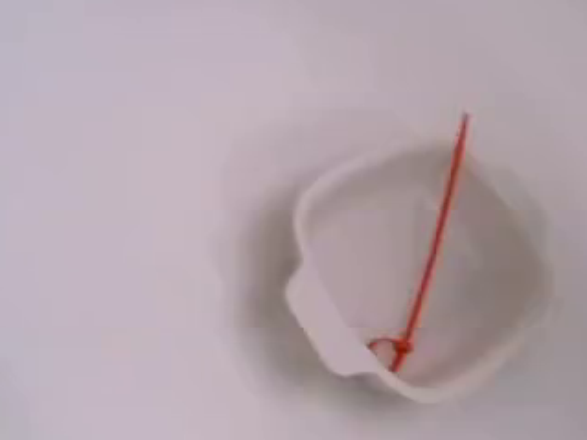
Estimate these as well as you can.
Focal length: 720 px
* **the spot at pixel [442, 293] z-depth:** 46.9 cm.
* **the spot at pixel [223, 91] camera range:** 45.7 cm.
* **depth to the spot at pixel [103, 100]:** 40.7 cm.
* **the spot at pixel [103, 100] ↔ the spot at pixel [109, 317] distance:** 12.7 cm.
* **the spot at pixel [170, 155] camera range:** 41.2 cm.
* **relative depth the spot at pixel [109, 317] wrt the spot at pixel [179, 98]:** -9.0 cm.
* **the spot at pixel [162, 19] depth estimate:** 46.1 cm.
